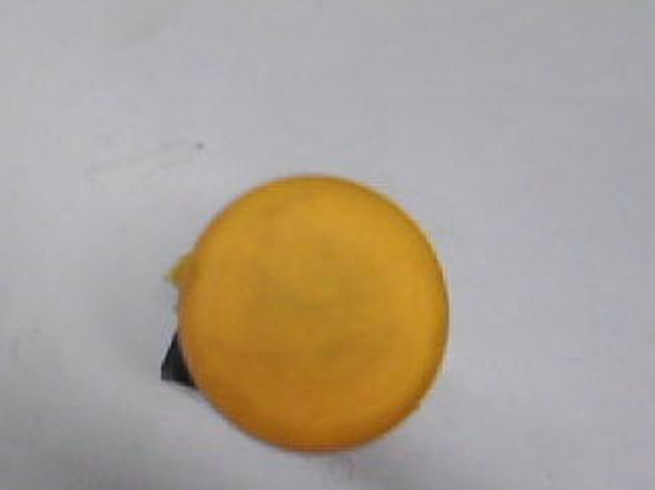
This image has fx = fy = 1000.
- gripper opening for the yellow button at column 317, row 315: 38 millimeters
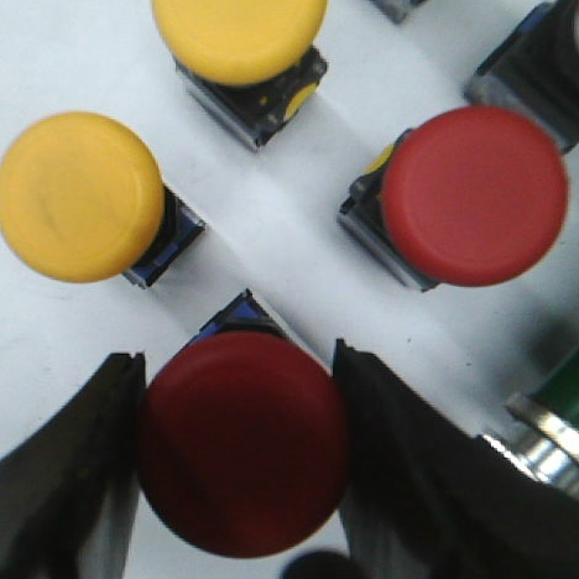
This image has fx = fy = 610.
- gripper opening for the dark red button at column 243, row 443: 37 millimeters
